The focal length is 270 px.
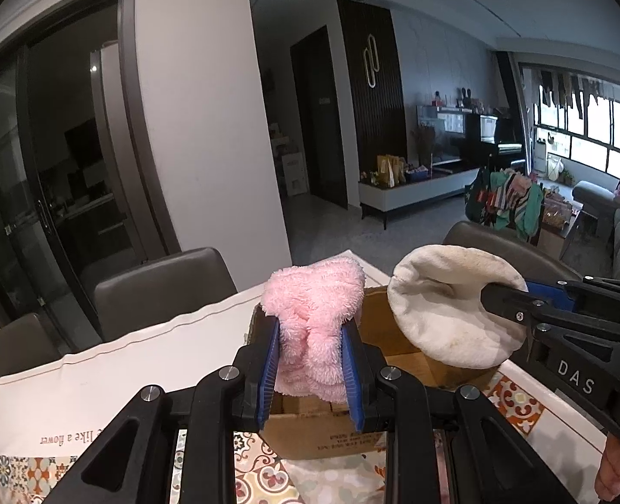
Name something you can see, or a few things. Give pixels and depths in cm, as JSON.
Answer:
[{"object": "cardboard box", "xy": [324, 433], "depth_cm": 19.6}]

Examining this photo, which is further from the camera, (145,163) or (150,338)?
(145,163)

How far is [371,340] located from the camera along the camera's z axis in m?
0.336

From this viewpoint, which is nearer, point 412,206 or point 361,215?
point 412,206

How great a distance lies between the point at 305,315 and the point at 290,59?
11.865 ft

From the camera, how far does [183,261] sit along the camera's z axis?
55.4 centimetres

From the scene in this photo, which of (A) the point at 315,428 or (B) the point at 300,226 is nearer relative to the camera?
(A) the point at 315,428

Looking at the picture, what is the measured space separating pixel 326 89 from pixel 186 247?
88.26 inches

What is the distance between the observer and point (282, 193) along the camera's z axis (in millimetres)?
3561

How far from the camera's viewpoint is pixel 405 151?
256.1 cm

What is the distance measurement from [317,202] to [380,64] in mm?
1811

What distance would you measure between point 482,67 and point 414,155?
2268 millimetres

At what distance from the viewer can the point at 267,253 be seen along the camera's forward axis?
1490 mm

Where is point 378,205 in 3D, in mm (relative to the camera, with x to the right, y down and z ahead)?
(617, -421, 2303)

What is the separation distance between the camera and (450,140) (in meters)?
2.737

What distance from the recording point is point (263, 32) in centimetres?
254.6

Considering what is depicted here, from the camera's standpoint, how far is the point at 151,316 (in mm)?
518

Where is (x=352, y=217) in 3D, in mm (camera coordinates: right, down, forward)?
(431, -352, 2689)
